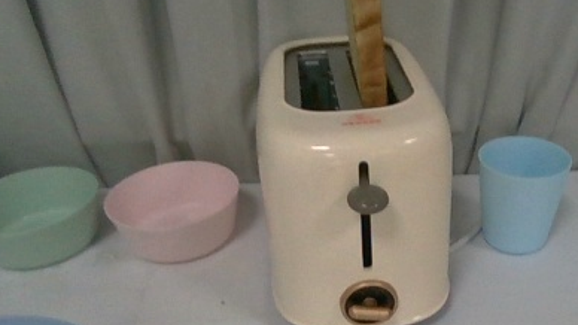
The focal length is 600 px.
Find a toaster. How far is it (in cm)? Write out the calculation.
Location: (355, 178)
Edge pixels: (262, 190), (451, 180)
Size in the image = √((451 − 262)² + (190 − 180)²) = 189 px
Actual size ≈ 12.2 cm
Distance from the camera = focal length × actual size ÷ size in the image = 600 × 12.2 ÷ 189 = 38.7 cm
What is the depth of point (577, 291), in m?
0.476
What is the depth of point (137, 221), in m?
0.552
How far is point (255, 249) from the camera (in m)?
0.531
